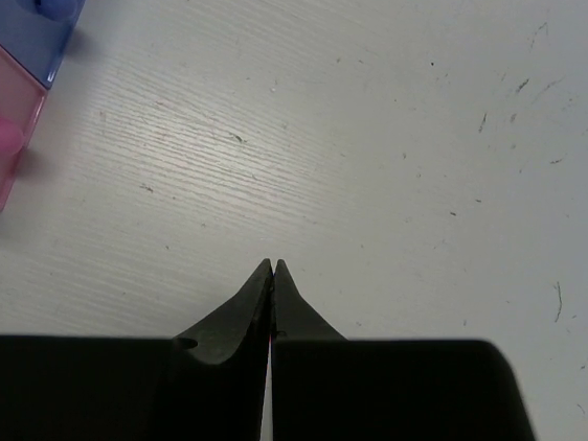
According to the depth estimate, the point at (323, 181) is 261 millimetres from the camera.
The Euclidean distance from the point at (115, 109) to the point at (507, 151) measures 261 millimetres.
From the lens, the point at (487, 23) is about 291 millimetres away.
